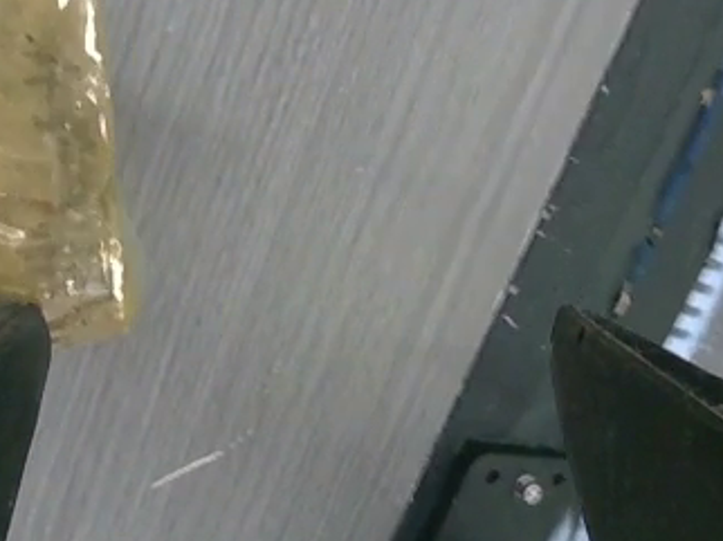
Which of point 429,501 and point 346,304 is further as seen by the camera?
point 429,501

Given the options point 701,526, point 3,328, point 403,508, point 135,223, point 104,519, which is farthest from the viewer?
point 403,508

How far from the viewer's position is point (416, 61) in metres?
0.26

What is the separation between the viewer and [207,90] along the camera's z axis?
22.7 centimetres

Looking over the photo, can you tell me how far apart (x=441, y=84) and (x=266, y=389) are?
110 mm

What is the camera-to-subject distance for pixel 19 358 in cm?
13.5

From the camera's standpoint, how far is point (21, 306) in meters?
0.14

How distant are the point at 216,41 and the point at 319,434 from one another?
0.463 ft

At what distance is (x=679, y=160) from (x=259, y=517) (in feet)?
0.67

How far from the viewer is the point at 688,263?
37.3cm

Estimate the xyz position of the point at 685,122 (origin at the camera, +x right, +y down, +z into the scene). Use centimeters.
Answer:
(12.3, -5.6, 33.7)

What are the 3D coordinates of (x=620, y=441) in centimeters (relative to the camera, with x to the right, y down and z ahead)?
(3.4, 2.3, 12.1)

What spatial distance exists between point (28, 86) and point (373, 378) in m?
0.19

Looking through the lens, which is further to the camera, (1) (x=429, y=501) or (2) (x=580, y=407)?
(1) (x=429, y=501)

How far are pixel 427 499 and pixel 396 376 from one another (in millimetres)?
69

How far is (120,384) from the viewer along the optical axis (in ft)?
0.82

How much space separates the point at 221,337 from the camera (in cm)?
26.3

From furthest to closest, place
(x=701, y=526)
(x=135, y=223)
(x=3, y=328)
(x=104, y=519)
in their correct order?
(x=104, y=519) > (x=135, y=223) > (x=3, y=328) > (x=701, y=526)

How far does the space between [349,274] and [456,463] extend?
111 mm

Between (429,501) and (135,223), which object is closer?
(135,223)

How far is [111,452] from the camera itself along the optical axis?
0.26 meters

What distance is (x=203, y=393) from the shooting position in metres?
0.27

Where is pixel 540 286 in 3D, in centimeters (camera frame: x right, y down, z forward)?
(6.5, 0.5, 33.0)
